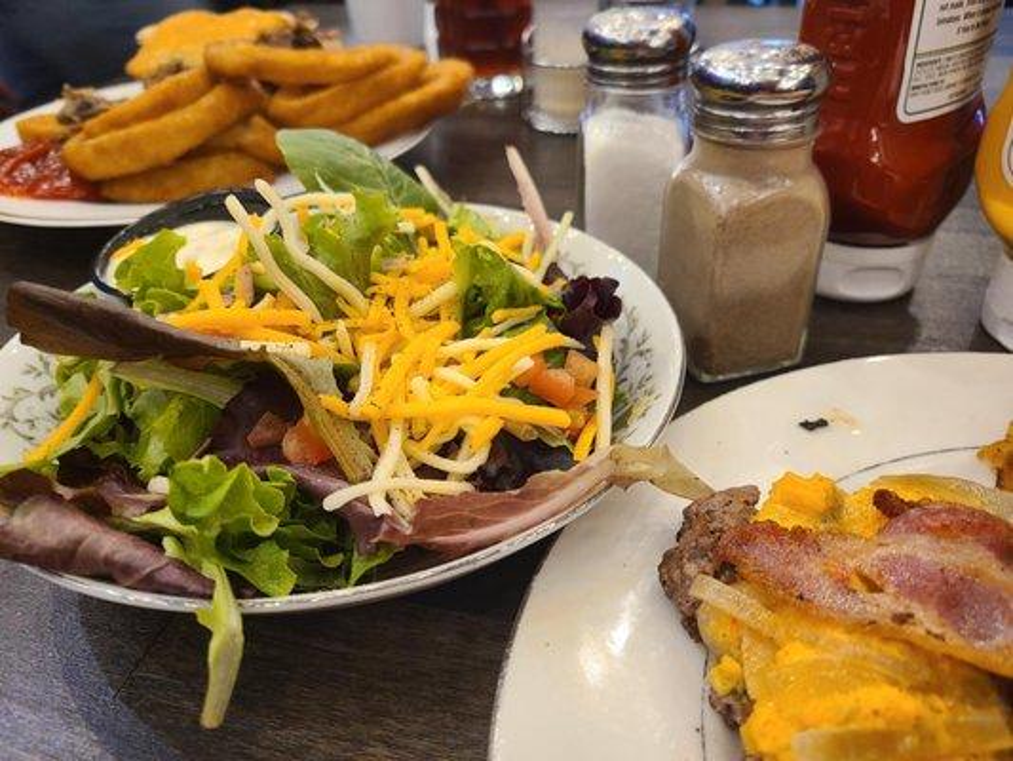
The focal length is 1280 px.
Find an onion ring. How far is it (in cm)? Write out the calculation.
Pixel: (160, 134)
Opposite edges: (71, 170), (263, 96)
Apparent size = √((263 − 71)² + (170 − 96)²) = 206 px
Physical size ≈ 8.6 cm
Depth = focal length × physical size ÷ apparent size = 1280 × 8.6 ÷ 206 = 53.4 cm
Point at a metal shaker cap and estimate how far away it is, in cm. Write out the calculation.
Pixel: (759, 90)
Opposite edges: (696, 97), (829, 80)
Apparent size = √((829 − 696)² + (97 − 80)²) = 134 px
Physical size ≈ 4.0 cm
Depth = focal length × physical size ÷ apparent size = 1280 × 4.0 ÷ 134 = 38.2 cm
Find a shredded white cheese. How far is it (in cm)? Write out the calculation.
Pixel: (394, 484)
Opposite edges: (324, 499), (470, 484)
Apparent size = √((470 − 324)² + (499 − 484)²) = 147 px
Physical size ≈ 3.8 cm
Depth = focal length × physical size ÷ apparent size = 1280 × 3.8 ÷ 147 = 33.1 cm
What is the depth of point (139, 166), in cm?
53.3
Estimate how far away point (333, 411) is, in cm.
34.7
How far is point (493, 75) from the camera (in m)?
0.721
